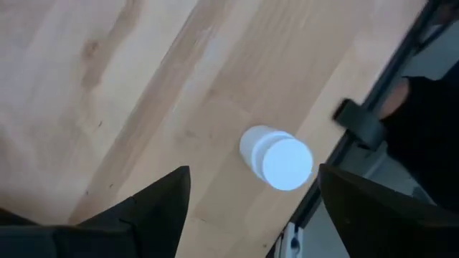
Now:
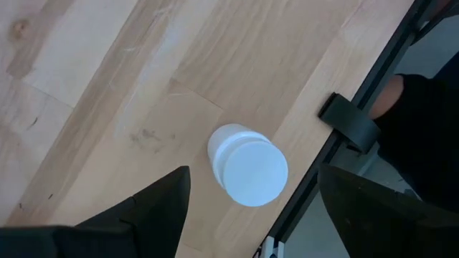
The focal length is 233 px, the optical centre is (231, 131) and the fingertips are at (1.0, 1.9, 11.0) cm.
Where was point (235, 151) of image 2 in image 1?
[273, 146]
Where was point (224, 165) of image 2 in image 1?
[262, 158]
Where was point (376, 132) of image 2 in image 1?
[383, 132]
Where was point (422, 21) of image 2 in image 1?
[423, 35]
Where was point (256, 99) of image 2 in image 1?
[280, 103]
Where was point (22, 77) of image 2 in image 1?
[91, 89]
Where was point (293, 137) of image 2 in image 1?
[312, 136]
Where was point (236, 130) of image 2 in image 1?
[266, 131]
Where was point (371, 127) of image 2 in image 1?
[379, 127]
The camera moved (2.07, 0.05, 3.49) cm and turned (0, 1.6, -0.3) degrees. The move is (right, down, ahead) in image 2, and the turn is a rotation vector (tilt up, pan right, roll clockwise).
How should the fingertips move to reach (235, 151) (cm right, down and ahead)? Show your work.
In image 1: (273, 146)
Lens distortion: small
With the camera's turn undone = (273, 146) rotated by (0, -1.6, 0.3) degrees = (266, 146)
Shift in x = 266 - 235 = 31 px
Pixels from centre = 266 - 231 = 35 px
Depth = (focal length * move right - pixels from centre * move ahead) / shift = (233 * 2.07 - 35 * 3.49) / 31 = (482.31 - 122.15) / 31 = 360.16 / 31 = 11.6 cm
Right of the camera = (x - centre x) * depth / focal length = (235 - 231) * 11.6 / 233 = 0.2 cm
Down from the camera = (y - centre y) * depth / focal length = (151 - 131) * 11.6 / 233 = 1.0 cm
From the fingertips = (right, down, depth) - fingertips = (0.2, 1.0, 11.6) - (1.0, 1.9, 11.0) = (-0.8, -0.9, 0.6) cm
Would closing now pinch that exact spot? maybe
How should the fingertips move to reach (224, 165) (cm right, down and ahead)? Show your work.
In image 1: (262, 158)
Lens distortion: small
With the camera's turn undone = (262, 158) rotated by (0, -1.6, 0.3) degrees = (255, 158)
Shift in x = 255 - 224 = 31 px
Pixels from centre = 255 - 231 = 24 px
Depth = (focal length * move right - pixels from centre * move ahead) / shift = (233 * 2.07 - 24 * 3.49) / 31 = (482.31 - 83.76) / 31 = 398.55 / 31 = 12.9 cm
Right of the camera = (x - centre x) * depth / focal length = (224 - 231) * 12.9 / 233 = -0.4 cm
Down from the camera = (y - centre y) * depth / focal length = (165 - 131) * 12.9 / 233 = 1.9 cm
From the fingertips = (right, down, depth) - fingertips = (-0.4, 1.9, 12.9) - (1.0, 1.9, 11.0) = (-1.4, 0.0, 1.9) cm
Would closing now pinch that exact spot? no
